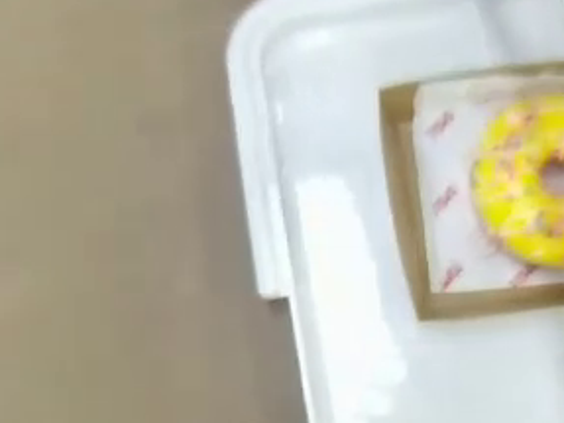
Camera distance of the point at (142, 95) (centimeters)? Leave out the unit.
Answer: 44.2
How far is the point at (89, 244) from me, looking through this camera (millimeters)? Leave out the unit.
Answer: 423
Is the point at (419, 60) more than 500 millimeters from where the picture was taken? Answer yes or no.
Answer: no
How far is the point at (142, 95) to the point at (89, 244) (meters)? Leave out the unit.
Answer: 0.099
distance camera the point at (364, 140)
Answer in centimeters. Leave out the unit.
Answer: 40.3
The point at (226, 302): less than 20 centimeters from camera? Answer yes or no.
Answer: no
